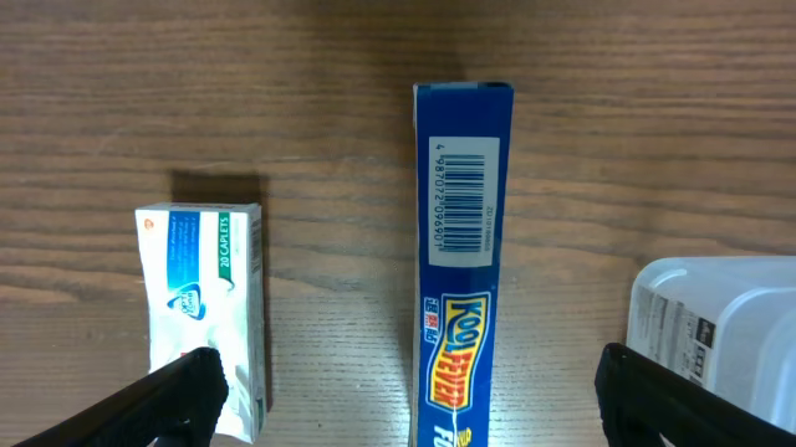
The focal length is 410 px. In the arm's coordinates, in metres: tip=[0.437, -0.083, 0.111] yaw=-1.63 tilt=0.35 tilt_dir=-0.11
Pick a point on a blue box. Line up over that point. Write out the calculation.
Blue box: pixel (463, 109)
Where the gripper would land: (394, 262)
Gap right in the image ≈ 0.016 m
Gap up in the image ≈ 0.062 m
Image right, in the arm's axes = (cos(yaw), sin(yaw)) = (cos(-1.63), sin(-1.63)) = (-0.059, -0.998)
Image up, in the arm's axes = (-sin(yaw), cos(yaw)) = (0.998, -0.059)
Move = gap right * image right + gap up * image up = 0.016 * (-0.059, -0.998) + 0.062 * (0.998, -0.059) = (0.061, -0.020) m
Goal = tip + move = (0.437, -0.083) + (0.061, -0.020) = (0.498, -0.103) m
Length of the move = sqrt(0.061^2 + (-0.020)^2) = 0.064 m
Lined up before the move (within 0.02 m)? 0.064 >= 0.02, so no
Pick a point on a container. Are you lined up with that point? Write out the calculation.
Container: pixel (712, 322)
Where the gripper would land: (394, 262)
Gap right in the image ≈ 0.121 m
Gap up in the image ≈ -0.009 m
Image right, in the arm's axes = (cos(yaw), sin(yaw)) = (cos(-1.63), sin(-1.63)) = (-0.059, -0.998)
Image up, in the arm's axes = (-sin(yaw), cos(yaw)) = (0.998, -0.059)
Move = gap right * image right + gap up * image up = 0.121 * (-0.059, -0.998) + (-0.009) * (0.998, -0.059) = (-0.016, -0.120) m
Goal = tip + move = (0.437, -0.083) + (-0.016, -0.120) = (0.421, -0.203) m
Length of the move = sqrt((-0.016)^2 + (-0.120)^2) = 0.121 m
Lined up (within 0.02 m)? 0.121 >= 0.02, so no
